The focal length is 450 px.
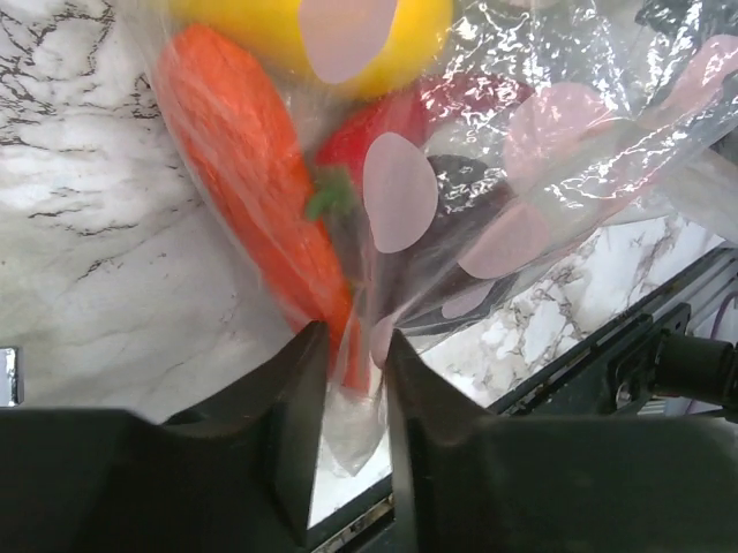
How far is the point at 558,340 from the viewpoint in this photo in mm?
351

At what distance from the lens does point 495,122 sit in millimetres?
105

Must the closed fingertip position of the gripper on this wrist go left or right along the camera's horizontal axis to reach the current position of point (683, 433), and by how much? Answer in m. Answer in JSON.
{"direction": "right", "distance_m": 0.029}

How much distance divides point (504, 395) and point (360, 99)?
25.1 cm

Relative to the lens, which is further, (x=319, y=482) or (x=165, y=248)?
(x=319, y=482)

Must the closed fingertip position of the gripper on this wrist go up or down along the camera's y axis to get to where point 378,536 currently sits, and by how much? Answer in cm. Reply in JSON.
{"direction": "down", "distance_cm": 12.3}

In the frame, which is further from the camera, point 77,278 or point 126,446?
point 77,278

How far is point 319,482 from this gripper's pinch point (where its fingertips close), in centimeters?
10.6

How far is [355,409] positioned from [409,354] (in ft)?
0.190

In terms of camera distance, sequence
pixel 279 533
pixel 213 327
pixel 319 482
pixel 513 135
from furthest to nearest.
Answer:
1. pixel 319 482
2. pixel 213 327
3. pixel 513 135
4. pixel 279 533

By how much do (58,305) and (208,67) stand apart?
0.298 feet

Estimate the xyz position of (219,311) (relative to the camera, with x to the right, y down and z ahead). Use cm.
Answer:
(-6.0, 1.2, 17.8)

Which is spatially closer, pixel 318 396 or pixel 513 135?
pixel 513 135

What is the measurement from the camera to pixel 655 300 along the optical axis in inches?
18.62

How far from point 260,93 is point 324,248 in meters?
0.045

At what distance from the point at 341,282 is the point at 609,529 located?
0.112m

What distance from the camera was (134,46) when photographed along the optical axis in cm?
15.0

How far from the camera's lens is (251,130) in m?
0.119

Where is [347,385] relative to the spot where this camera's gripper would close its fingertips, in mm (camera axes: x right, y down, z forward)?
(-2, 17, 5)

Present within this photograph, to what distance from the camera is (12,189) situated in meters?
0.134

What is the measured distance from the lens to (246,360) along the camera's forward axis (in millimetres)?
187

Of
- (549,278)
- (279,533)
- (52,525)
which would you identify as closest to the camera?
(52,525)

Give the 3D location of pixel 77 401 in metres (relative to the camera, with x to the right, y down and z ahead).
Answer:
(-0.099, 0.040, 0.150)

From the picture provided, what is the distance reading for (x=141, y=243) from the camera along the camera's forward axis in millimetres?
157

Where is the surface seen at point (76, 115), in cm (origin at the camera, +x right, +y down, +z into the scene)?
(-9.4, -5.3, 14.2)

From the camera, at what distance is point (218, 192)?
0.440 ft
